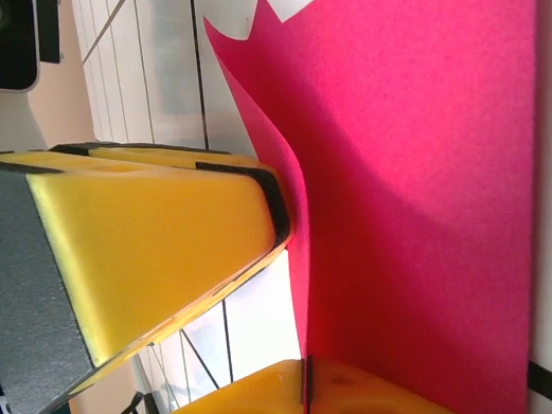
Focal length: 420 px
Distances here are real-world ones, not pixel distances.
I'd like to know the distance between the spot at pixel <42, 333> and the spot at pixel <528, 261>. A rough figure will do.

8 cm

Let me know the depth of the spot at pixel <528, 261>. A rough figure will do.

5 cm

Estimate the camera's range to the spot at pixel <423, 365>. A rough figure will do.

7 cm

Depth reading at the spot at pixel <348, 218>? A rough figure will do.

8 cm

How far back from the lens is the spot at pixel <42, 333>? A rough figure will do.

7 cm

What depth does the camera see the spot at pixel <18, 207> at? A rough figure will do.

7 cm

